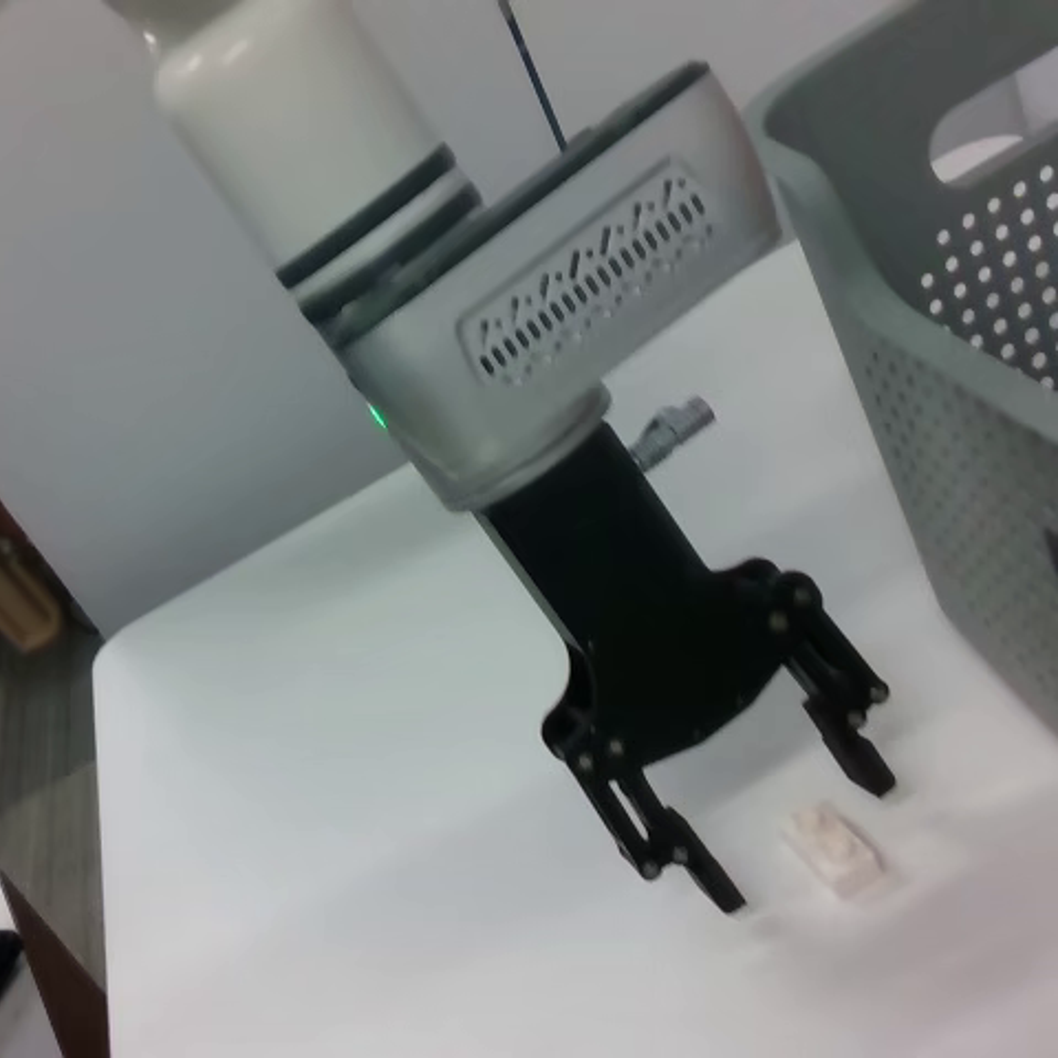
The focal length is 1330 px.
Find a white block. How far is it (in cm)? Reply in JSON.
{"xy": [832, 847], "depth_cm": 41.5}
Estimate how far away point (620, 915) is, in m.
0.439
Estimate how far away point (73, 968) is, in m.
1.041
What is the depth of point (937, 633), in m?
0.471
